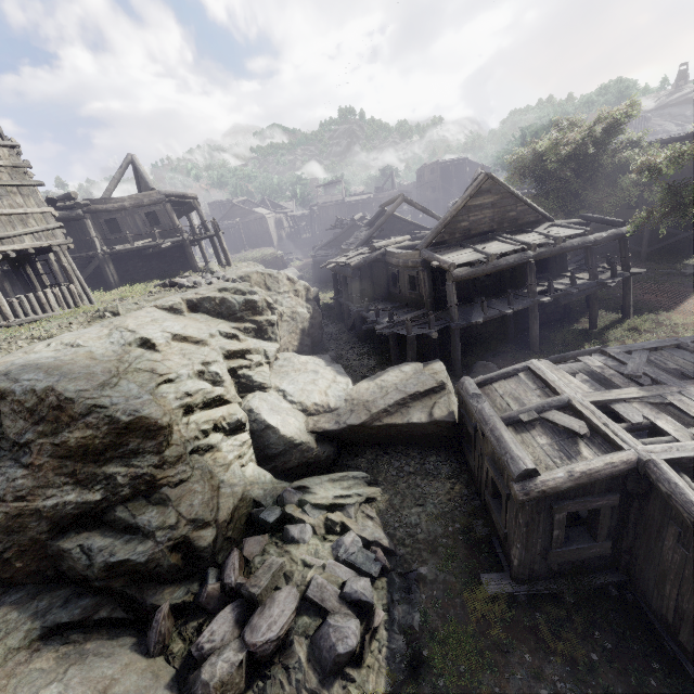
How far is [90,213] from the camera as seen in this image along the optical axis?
2169cm

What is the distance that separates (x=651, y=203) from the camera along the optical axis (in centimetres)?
2748

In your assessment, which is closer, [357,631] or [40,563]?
[357,631]

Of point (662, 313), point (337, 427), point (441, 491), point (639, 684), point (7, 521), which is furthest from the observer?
point (662, 313)

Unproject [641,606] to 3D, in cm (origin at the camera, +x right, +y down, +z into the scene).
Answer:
(606, 534, 714)

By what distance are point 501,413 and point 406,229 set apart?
83.8 feet

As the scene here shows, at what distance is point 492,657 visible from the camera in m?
6.91

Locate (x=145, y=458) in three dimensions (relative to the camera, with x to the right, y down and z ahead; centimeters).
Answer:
(-485, 268, 836)

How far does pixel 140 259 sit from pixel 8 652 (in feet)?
71.3

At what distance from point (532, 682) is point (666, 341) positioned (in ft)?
33.3

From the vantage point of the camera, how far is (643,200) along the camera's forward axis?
27.8 meters

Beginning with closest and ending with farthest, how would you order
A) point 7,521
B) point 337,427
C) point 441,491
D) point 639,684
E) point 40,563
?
point 639,684 < point 7,521 < point 40,563 < point 441,491 < point 337,427

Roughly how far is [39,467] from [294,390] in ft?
25.5

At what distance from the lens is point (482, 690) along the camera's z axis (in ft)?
21.3

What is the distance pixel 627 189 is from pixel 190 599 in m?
36.4

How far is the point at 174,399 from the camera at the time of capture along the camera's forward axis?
9.80 m

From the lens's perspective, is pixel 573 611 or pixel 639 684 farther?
pixel 573 611

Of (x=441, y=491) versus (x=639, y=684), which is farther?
(x=441, y=491)

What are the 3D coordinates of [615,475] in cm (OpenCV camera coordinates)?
(531, 254, 687)

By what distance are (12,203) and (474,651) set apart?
2048cm

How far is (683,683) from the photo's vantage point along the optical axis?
6.09 m

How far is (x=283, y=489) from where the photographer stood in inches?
438

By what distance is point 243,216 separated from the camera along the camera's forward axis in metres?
58.4
